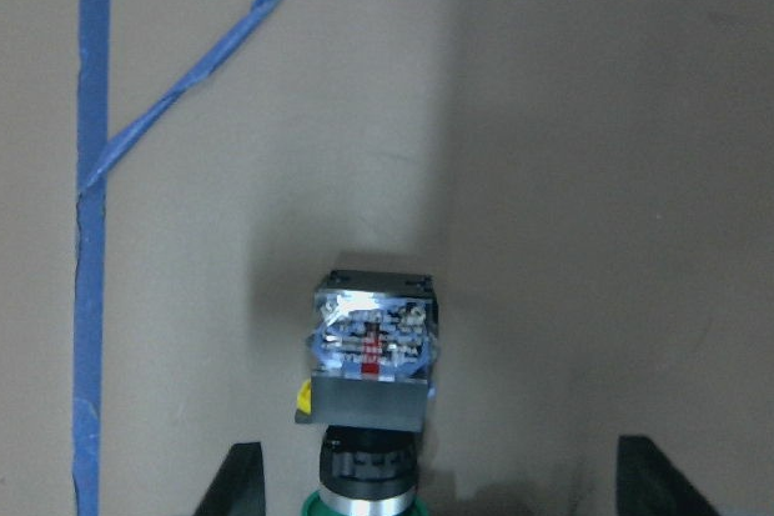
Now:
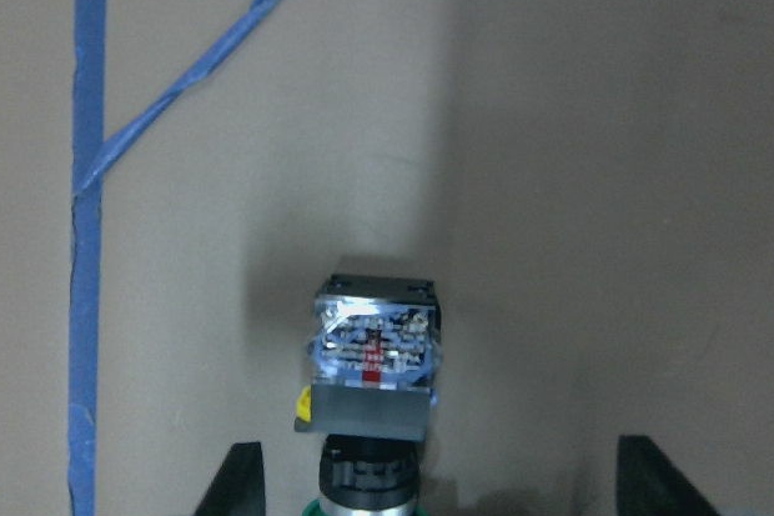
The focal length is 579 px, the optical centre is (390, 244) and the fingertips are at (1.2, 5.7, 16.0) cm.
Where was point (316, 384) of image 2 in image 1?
[316, 376]
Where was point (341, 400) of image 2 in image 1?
[341, 392]
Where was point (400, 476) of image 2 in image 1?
[398, 467]
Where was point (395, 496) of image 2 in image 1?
[393, 486]
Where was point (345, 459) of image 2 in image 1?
[344, 449]
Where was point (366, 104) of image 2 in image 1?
[364, 104]
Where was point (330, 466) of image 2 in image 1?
[330, 457]
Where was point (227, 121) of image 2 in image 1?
[229, 121]
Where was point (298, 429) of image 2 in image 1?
[299, 420]
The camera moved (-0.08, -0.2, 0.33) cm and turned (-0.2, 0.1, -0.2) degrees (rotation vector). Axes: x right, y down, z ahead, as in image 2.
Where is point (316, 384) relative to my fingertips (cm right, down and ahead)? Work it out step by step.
In image 1: (316, 376)
Lens distortion: small
Corrected for the turn = (316, 376) rotated by (0.2, -0.1, 0.2) degrees = (315, 374)
Parallax in y = 374 − 384 = -10 px
Pixels from centre = 374 − 244 = 130 px
Depth = (focal length × move down − pixels from centre × move ahead) ÷ parallax = (579 × (-0.2) − 130 × 0.33) ÷ (-10) = (-115.8 − 42.9) ÷ (-10) = -158.7 ÷ (-10) = 15.9 cm
Right of the camera = (x − centre x) × depth ÷ focal length = (316 − 390) × 15.9 ÷ 579 = -2.0 cm
Down from the camera = (y − centre y) × depth ÷ focal length = (384 − 244) × 15.9 ÷ 579 = 3.8 cm
From the fingertips = (right, down, depth) − fingertips = (-2.0, 3.8, 15.9) − (1.2, 5.7, 16.0) = (-3.2, -1.9, -0.1) cm
Is that point where the fingertips would close? no
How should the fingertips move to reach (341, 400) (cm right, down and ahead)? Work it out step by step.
In image 1: (341, 392)
Lens distortion: small
Corrected for the turn = (341, 392) rotated by (0.2, -0.1, 0.2) degrees = (340, 390)
Parallax in y = 390 − 400 = -10 px
Pixels from centre = 390 − 244 = 146 px
Depth = (focal length × move down − pixels from centre × move ahead) ÷ parallax = (579 × (-0.2) − 146 × 0.33) ÷ (-10) = (-115.8 − 48.18) ÷ (-10) = -163.98 ÷ (-10) = 16.4 cm
Right of the camera = (x − centre x) × depth ÷ focal length = (341 − 390) × 16.4 ÷ 579 = -1.4 cm
Down from the camera = (y − centre y) × depth ÷ focal length = (400 − 244) × 16.4 ÷ 579 = 4.4 cm
From the fingertips = (right, down, depth) − fingertips = (-1.4, 4.4, 16.4) − (1.2, 5.7, 16.0) = (-2.6, -1.3, 0.4) cm
Is that point where the fingertips would close? maybe
